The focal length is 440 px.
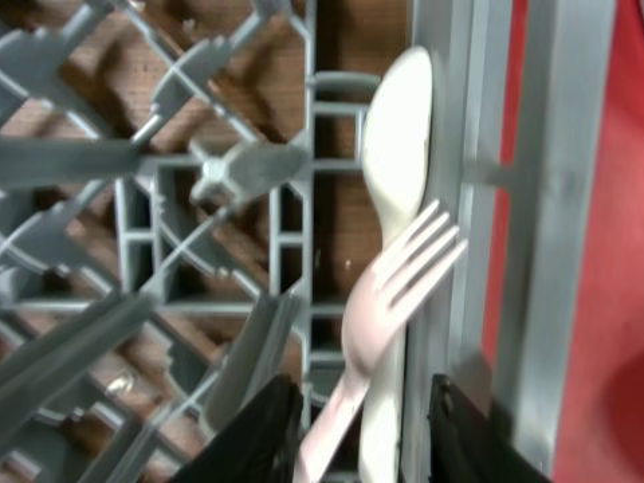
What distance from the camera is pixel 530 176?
0.225 ft

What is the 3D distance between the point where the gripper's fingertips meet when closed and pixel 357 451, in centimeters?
8.9

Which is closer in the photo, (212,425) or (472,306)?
(212,425)

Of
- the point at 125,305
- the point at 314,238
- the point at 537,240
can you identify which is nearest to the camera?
the point at 537,240

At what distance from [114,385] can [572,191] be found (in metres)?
0.184

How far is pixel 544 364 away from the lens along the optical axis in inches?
2.81

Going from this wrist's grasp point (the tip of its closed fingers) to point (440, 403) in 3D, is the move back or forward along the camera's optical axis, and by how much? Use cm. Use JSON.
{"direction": "back", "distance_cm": 1.7}

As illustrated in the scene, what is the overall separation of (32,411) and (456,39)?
0.426 ft

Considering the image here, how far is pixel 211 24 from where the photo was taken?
0.519 feet

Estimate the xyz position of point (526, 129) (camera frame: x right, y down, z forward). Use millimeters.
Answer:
(34, -19, 70)

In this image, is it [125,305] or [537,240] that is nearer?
[537,240]

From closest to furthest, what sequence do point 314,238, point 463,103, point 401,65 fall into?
point 463,103 → point 401,65 → point 314,238

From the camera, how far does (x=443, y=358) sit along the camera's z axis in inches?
4.49

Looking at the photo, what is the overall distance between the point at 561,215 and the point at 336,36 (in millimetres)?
119

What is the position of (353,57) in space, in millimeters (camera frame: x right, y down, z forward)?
(12, -67, 158)

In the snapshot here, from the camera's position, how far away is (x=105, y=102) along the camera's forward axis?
165 mm

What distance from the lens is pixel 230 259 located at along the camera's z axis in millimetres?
153

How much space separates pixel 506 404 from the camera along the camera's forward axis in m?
0.077

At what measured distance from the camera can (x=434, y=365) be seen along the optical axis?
0.119 meters

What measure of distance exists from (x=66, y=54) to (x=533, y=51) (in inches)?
5.74

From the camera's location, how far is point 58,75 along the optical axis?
16.2cm

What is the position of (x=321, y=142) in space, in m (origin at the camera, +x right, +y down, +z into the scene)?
(0.000, -0.036, 0.161)

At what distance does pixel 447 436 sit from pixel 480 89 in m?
0.078

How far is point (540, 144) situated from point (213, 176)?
53 millimetres

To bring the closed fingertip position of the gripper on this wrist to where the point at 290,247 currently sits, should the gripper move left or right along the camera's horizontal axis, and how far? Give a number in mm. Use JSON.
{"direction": "left", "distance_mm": 19}

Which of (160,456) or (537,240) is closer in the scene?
(537,240)

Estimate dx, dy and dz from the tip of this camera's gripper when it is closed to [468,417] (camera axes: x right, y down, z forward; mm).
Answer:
(16, -5, -26)
